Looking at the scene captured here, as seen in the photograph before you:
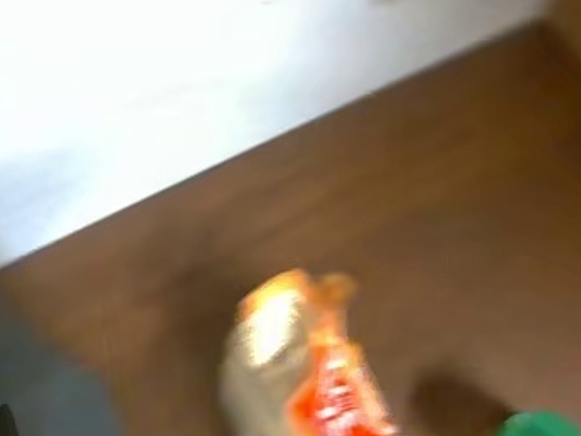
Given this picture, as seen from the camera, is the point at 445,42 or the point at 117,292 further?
the point at 445,42

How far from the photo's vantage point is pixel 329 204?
22.82 inches

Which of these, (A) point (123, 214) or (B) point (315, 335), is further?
(A) point (123, 214)

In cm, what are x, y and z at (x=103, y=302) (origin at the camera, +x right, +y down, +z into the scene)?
(-18.9, 8.6, 56.0)

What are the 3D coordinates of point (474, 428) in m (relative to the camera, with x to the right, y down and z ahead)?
(0.163, 0.186, 0.471)

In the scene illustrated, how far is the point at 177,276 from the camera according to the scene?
0.564m

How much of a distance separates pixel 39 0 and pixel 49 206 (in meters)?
0.231

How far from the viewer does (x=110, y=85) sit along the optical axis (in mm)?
455

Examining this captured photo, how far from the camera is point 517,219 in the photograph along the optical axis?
0.550 meters

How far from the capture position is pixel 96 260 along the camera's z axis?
0.581 m

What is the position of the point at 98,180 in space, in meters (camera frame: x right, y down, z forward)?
(-0.188, -0.036, 0.547)

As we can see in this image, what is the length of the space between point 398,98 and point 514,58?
0.149 meters

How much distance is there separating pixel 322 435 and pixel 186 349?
235 millimetres

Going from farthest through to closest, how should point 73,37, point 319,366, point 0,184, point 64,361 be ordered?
point 64,361
point 0,184
point 73,37
point 319,366

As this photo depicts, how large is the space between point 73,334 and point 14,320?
64 mm

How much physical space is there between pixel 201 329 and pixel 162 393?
0.226ft

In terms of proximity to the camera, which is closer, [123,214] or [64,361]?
[64,361]

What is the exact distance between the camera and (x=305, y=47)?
51.8cm

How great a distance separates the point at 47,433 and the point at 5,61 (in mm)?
318

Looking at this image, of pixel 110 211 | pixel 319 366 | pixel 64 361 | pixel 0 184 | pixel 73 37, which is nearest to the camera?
pixel 319 366

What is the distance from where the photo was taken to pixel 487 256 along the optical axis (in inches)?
21.13

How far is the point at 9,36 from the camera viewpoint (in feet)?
1.258

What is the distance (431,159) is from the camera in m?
0.591
